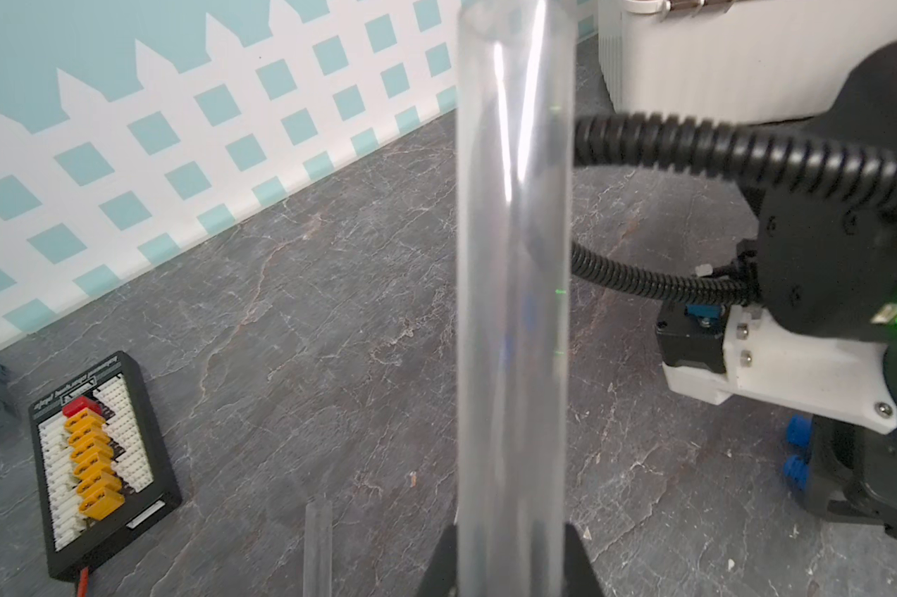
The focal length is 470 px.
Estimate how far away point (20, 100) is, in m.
0.374
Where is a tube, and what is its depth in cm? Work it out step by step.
Location: (524, 586)
Edge pixels: (457, 355), (565, 358)
Span in the image = sqrt((565 - 457)^2 + (358 - 355)^2) = 108 px
True span: about 1.6 cm
Distance = focal length * true span / span in the image = 470 * 1.6 / 108 = 7.0 cm
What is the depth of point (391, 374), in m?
0.350
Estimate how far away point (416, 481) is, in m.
0.299
